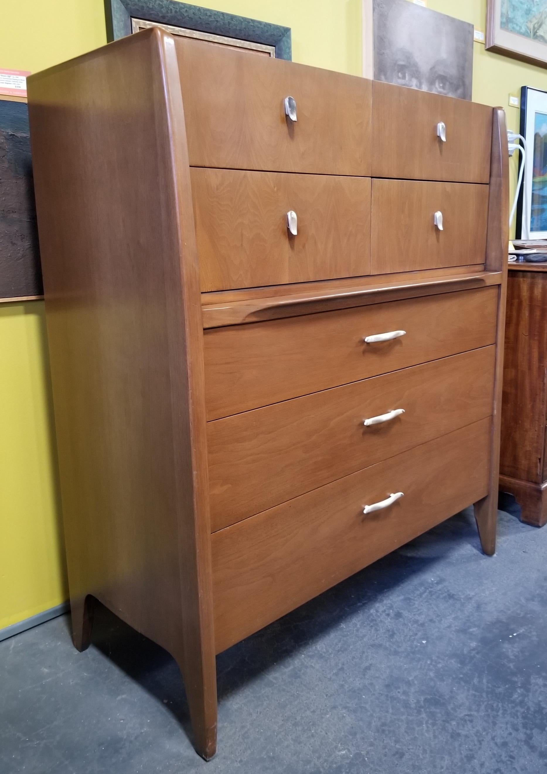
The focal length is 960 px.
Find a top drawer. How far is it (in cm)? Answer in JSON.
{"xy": [260, 114], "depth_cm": 171.3}
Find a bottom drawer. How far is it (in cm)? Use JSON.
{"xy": [339, 529], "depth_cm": 201.4}
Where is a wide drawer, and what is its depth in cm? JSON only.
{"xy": [338, 347], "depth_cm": 191.7}
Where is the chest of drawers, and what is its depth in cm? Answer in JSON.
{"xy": [261, 334], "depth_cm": 176.2}
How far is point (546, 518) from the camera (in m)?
2.693
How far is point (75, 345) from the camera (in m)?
1.897
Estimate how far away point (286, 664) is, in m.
2.056
